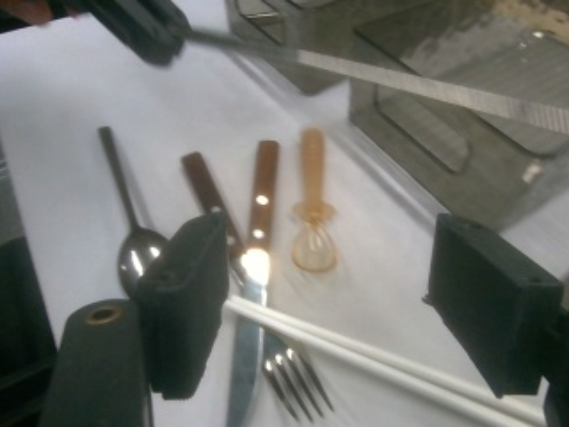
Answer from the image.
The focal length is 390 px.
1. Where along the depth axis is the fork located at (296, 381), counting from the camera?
19.8 cm.
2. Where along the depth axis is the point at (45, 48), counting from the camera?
40.5 cm.
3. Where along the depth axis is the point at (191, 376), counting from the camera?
7.2 cm.
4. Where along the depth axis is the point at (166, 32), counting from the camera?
18.7 cm.
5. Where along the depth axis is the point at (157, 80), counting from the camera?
36.4 cm.
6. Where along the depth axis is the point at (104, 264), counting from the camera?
24.7 cm.
